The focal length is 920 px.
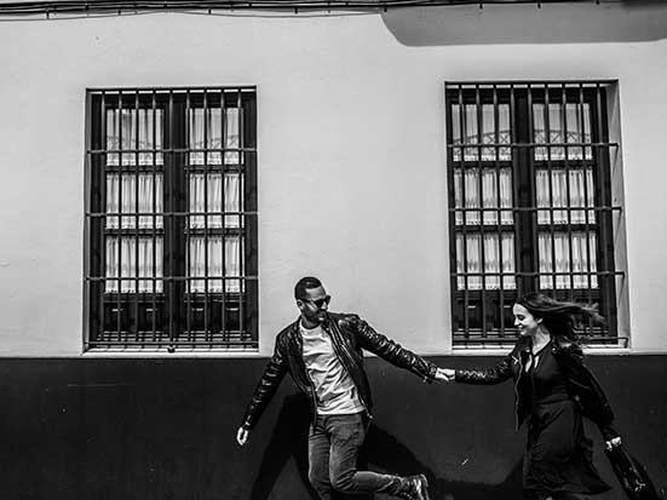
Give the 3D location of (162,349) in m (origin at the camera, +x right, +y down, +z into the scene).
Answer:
(-1.29, 0.75, 6.91)

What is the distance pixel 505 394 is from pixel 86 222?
11.0 ft

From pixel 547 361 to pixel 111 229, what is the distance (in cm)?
332

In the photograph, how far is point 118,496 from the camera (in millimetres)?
6713

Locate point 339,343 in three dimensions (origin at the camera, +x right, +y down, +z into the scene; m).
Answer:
(0.03, 0.61, 6.14)

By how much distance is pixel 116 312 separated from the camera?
6954mm

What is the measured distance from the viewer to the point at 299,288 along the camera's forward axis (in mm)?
6072

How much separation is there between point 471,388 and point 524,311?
1.18 meters

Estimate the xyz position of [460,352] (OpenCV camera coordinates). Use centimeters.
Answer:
(92, 75, 693)

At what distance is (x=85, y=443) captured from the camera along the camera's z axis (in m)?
6.69

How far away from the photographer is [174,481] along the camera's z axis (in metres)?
6.74

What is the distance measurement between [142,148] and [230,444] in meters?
2.34

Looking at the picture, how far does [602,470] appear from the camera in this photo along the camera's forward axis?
7030 millimetres

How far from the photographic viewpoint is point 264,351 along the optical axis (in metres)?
6.81

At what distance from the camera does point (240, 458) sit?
6777 mm

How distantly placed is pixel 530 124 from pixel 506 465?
100 inches

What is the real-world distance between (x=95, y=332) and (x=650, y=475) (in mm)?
4188

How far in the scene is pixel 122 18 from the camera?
22.6ft
